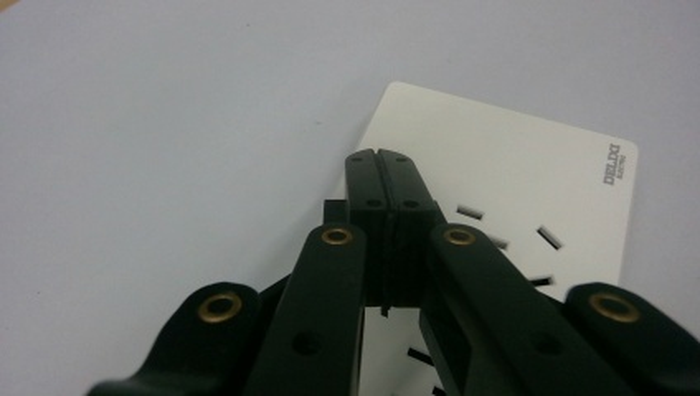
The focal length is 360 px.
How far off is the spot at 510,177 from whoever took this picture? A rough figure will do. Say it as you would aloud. one hundred seventeen millimetres
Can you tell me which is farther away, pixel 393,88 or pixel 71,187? pixel 71,187
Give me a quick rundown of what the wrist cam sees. A black two-finger gripper with brass-coloured pivot rings reaches in from the bottom, its fingertips together. Beyond and partly behind it is an off-white socket plate with dark slots and DELIXI printed near one corner. The plate sits on a plain pale surface that is otherwise mostly empty.
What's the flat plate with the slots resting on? A plain pale grey-white surface.
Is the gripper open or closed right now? The gripper looks closed, with its two fingertips together.
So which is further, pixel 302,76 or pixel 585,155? pixel 302,76
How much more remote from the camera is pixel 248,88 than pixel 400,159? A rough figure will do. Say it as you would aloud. sixty-five millimetres
